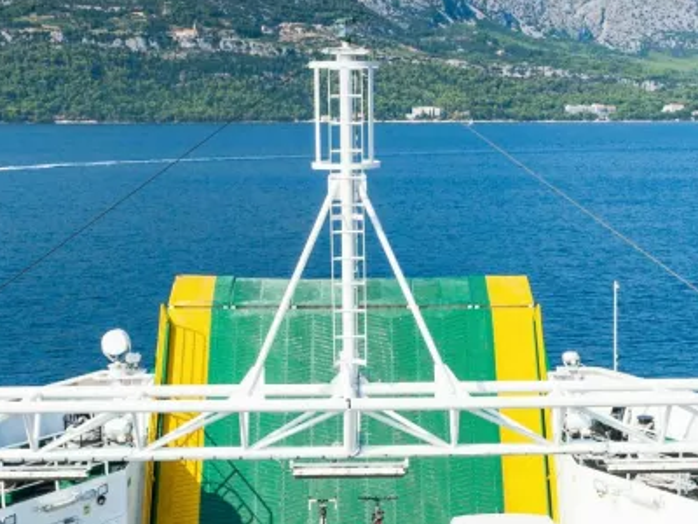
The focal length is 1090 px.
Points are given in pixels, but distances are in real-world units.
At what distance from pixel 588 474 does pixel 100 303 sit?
46292 mm

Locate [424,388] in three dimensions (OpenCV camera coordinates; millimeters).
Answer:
(986, 1650, 14065)

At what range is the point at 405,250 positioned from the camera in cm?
7744

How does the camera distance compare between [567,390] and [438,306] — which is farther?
[438,306]

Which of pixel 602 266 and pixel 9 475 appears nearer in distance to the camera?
pixel 9 475

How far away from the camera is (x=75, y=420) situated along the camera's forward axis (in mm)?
21163

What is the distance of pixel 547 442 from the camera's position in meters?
13.1

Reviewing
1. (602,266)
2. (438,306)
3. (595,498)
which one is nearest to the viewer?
(595,498)

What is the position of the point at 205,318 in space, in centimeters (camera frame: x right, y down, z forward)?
(-281, 112, 2117)

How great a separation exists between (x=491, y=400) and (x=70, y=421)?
11.2 metres

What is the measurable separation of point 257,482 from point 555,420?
23.3 feet

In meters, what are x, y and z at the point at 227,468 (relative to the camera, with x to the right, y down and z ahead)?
(-2.21, 3.77, 19.59)

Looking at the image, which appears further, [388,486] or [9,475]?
[388,486]

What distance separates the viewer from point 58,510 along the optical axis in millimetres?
16534

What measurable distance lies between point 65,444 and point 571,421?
899 cm

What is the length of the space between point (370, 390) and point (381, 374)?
281 inches

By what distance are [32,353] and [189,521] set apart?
32.7 meters

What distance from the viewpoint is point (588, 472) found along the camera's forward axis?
1793 cm

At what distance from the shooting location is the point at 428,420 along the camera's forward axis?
20.9 m

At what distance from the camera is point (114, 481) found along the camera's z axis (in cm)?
1727

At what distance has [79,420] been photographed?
2127 cm

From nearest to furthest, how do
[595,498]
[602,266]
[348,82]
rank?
[348,82], [595,498], [602,266]

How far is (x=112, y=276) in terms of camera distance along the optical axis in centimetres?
6805
